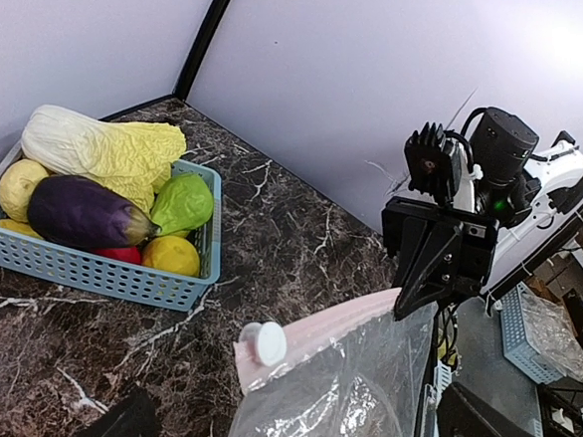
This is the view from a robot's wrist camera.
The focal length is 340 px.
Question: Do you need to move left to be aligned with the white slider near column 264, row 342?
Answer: yes

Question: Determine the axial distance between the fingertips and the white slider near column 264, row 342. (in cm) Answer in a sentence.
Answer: Ignoring sideways offset, the white slider near column 264, row 342 is ahead of the fingertips along the approach axis by 2 cm.

